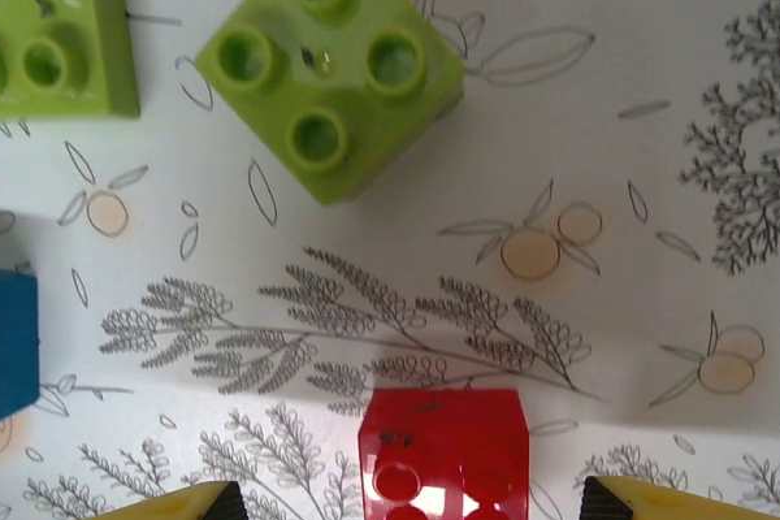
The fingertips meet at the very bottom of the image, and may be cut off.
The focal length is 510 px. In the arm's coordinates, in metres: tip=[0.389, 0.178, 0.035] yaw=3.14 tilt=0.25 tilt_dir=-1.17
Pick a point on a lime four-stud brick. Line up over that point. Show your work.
Lime four-stud brick: at (329, 90)
Spot straight below the gripper: (414, 502)
Error right in the image ≈ -0.012 m
Error up in the image ≈ 0.071 m
Image right, in the arm's axes = (cos(yaw), sin(yaw)) = (cos(3.14), sin(3.14)) = (-1.000, 0.002)
Image up, in the arm's axes = (-sin(yaw), cos(yaw)) = (-0.002, -1.000)
Move = error right × image right + error up × image up = -0.012 × (-1.000, 0.002) + 0.071 × (-0.002, -1.000) = (0.012, -0.071) m
Goal = tip + move = (0.389, 0.178) + (0.012, -0.071) = (0.401, 0.107) m
Distance to move = √(0.012² + (-0.071)²) = 0.072 m
Lined up already (within 0.02 m)? 0.072 ≥ 0.02, so no
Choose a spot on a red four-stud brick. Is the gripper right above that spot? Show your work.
Red four-stud brick: at (445, 480)
Spot straight below the gripper: (414, 502)
Error right in the image ≈ 0.006 m
Error up in the image ≈ 0.004 m
Image right, in the arm's axes = (cos(yaw), sin(yaw)) = (cos(3.14), sin(3.14)) = (-1.000, 0.002)
Image up, in the arm's axes = (-sin(yaw), cos(yaw)) = (-0.002, -1.000)
Move = error right × image right + error up × image up = 0.006 × (-1.000, 0.002) + 0.004 × (-0.002, -1.000) = (-0.006, -0.004) m
Goal = tip + move = (0.389, 0.178) + (-0.006, -0.004) = (0.383, 0.174) m
Distance to move = √((-0.006)² + (-0.004)²) = 0.007 m
Lined up (within 0.02 m)? 0.007 < 0.02, so yes
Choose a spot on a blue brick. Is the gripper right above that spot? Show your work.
Blue brick: at (8, 342)
Spot straight below the gripper: (414, 502)
Error right in the image ≈ -0.089 m
Error up in the image ≈ 0.026 m
Image right, in the arm's axes = (cos(yaw), sin(yaw)) = (cos(3.14), sin(3.14)) = (-1.000, 0.002)
Image up, in the arm's axes = (-sin(yaw), cos(yaw)) = (-0.002, -1.000)
Move = error right × image right + error up × image up = -0.089 × (-1.000, 0.002) + 0.026 × (-0.002, -1.000) = (0.089, -0.026) m
Goal = tip + move = (0.389, 0.178) + (0.089, -0.026) = (0.478, 0.152) m
Distance to move = √(0.089² + (-0.026)²) = 0.093 m
Lined up (within 0.02 m)? 0.093 ≥ 0.02, so no
